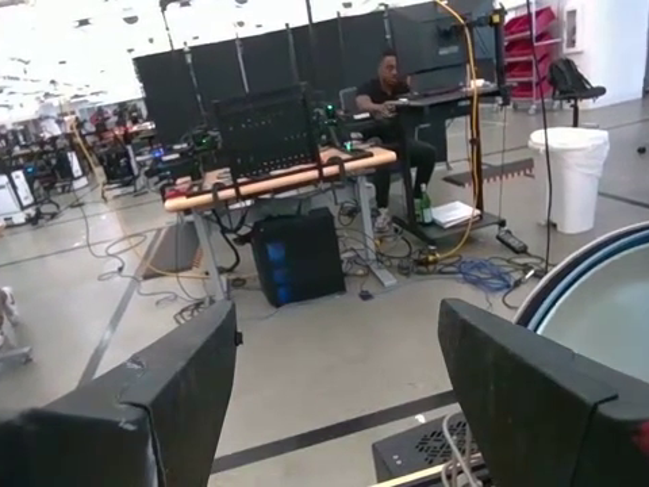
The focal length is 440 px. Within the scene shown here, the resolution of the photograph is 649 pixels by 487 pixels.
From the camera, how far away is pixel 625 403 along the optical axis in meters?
0.062

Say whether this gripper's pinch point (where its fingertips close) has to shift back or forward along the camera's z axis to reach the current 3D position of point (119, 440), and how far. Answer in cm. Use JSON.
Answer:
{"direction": "back", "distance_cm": 6.0}

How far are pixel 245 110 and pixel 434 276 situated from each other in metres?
1.397

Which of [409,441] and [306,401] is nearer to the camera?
[409,441]

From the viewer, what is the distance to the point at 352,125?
2.669 m

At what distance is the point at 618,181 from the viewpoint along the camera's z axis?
3.424 meters

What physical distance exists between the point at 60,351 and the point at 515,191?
3449 millimetres

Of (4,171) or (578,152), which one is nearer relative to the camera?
(578,152)

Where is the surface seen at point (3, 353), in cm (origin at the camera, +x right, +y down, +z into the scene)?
(-182.2, 62.5, 235.3)

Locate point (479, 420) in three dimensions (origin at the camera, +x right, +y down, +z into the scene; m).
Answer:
(0.031, 0.035, 0.088)

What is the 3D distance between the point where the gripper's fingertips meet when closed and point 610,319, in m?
0.332

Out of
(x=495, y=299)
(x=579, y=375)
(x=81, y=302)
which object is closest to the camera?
(x=579, y=375)

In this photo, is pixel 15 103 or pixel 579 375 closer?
pixel 579 375

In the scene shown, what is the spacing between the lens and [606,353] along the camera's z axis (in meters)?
0.354

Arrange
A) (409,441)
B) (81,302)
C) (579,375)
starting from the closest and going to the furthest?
(579,375)
(409,441)
(81,302)

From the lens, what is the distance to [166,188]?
239.8 cm

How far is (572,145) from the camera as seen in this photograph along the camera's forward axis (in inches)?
103.39

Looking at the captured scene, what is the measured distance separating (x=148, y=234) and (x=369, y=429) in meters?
3.204

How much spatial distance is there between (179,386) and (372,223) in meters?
2.974

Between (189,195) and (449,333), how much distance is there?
2247 mm

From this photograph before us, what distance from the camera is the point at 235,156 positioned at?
6.986 feet

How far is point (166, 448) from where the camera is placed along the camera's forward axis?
0.213ft

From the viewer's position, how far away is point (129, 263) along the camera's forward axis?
356.6 centimetres

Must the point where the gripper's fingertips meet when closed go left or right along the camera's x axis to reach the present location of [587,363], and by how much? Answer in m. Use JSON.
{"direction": "right", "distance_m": 0.040}

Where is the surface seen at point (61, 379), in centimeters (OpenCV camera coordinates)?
(-136.3, 70.4, 217.0)

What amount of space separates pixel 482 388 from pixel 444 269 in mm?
2629

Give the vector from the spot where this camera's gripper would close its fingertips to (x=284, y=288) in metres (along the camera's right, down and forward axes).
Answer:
(-0.236, 0.239, 2.391)
